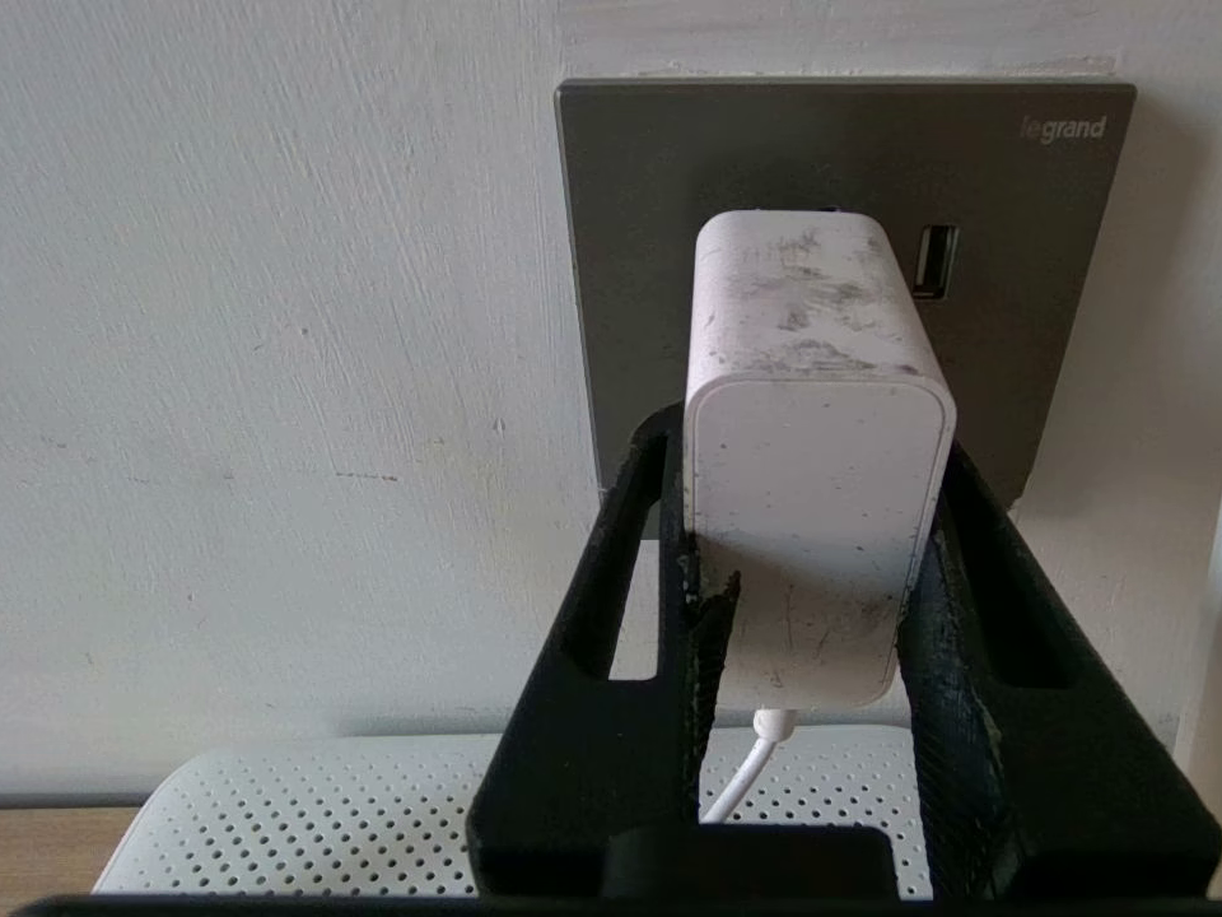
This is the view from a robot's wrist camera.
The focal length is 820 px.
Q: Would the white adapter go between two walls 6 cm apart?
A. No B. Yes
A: B. Yes
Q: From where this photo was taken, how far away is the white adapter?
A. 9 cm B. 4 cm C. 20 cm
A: A. 9 cm
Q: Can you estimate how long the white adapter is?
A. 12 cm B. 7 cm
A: B. 7 cm
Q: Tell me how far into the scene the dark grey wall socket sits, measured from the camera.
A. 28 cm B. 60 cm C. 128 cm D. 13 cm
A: D. 13 cm
